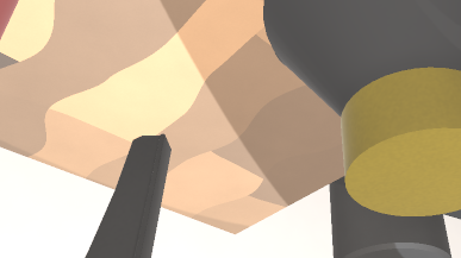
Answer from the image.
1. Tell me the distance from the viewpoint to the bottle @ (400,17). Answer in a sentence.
The distance from the camera to the bottle @ (400,17) is 10.4 cm.
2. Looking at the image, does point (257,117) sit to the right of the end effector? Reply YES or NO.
NO
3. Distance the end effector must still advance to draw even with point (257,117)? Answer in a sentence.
For the fingertips to be even with point (257,117), the arm must advance 12.4 cm.
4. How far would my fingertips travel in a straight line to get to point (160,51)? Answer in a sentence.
Distance from the claw tips to point (160,51) is estimated at 18.6 cm.
